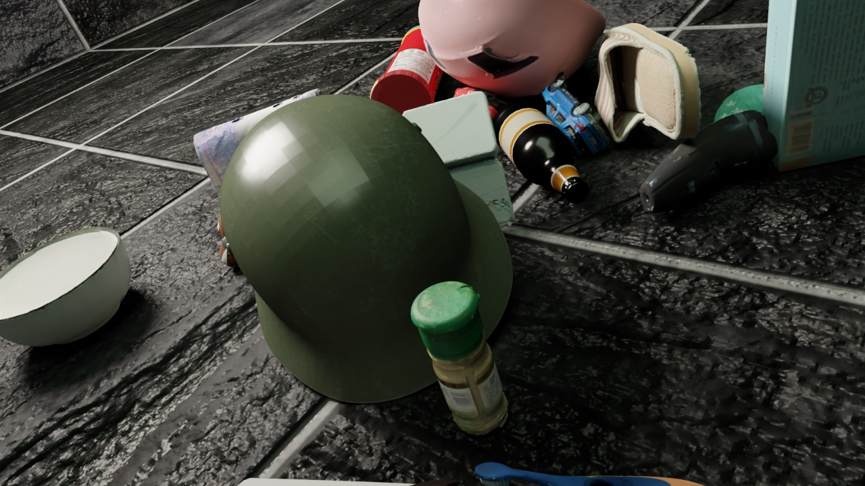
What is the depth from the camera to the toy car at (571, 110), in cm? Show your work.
Edge pixels: (547, 86), (601, 151)
Actual size across the view ≈ 9.5 cm
Size in pixels = √((601 − 547)² + (151 − 86)²) = 85 px
Focal length ≈ 620 px
Depth = focal length × actual size ÷ size in pixels = 620 × 9.5 ÷ 85 = 69.3 cm
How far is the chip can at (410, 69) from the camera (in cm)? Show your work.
Edge pixels: (419, 27), (374, 100)
Actual size across the view ≈ 12.6 cm
Size in pixels = √((419 − 374)² + (100 − 27)²) = 86 px
Depth = focal length × actual size ÷ size in pixels = 620 × 12.6 ÷ 86 = 90.8 cm
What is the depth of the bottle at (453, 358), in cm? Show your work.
Edge pixels: (434, 284), (495, 429)
Actual size across the view ≈ 10.2 cm
Size in pixels = √((495 − 434)² + (429 − 284)²) = 157 px
Depth = focal length × actual size ÷ size in pixels = 620 × 10.2 ÷ 157 = 40.3 cm
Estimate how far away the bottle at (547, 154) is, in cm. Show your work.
Edge pixels: (497, 109), (586, 198)
Actual size across the view ≈ 13.0 cm
Size in pixels = √((586 − 497)² + (198 − 109)²) = 126 px
Depth = focal length × actual size ÷ size in pixels = 620 × 13.0 ÷ 126 = 64.0 cm
